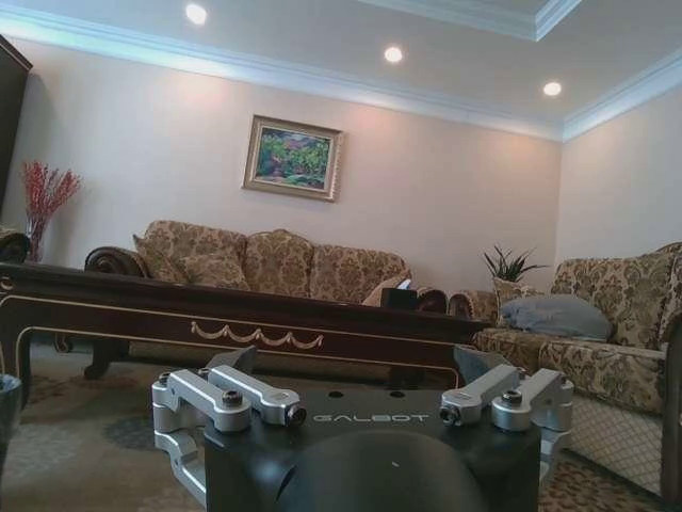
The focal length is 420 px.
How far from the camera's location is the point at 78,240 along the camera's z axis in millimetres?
3357

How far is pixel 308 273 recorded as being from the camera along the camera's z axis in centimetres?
335.0

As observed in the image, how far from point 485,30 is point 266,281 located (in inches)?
96.25

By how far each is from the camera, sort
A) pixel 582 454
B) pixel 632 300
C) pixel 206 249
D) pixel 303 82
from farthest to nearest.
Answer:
1. pixel 303 82
2. pixel 206 249
3. pixel 632 300
4. pixel 582 454

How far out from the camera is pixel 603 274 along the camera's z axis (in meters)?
2.379

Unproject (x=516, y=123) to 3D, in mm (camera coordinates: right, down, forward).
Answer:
(1784, -1349, 4109)

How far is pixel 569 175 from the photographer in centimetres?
401.6

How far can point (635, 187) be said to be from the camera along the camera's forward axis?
3.250 meters

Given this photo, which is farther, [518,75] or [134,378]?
[518,75]

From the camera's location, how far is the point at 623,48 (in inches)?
118.91

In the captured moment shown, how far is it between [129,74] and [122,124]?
447 mm

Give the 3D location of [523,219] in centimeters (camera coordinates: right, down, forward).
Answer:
(182.2, -39.0, 404.0)

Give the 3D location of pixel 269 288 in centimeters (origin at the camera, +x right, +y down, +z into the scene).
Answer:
(-51.2, 22.3, 319.2)

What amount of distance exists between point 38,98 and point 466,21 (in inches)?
134.43

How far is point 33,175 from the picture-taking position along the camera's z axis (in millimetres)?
3103

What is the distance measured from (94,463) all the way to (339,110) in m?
3.375

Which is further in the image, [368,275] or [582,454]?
[368,275]

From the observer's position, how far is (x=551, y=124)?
4.161 meters

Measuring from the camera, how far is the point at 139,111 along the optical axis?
3.518 metres

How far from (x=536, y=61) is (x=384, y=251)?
6.408 feet

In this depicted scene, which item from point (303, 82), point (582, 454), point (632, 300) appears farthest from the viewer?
point (303, 82)

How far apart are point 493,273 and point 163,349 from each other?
2756 mm
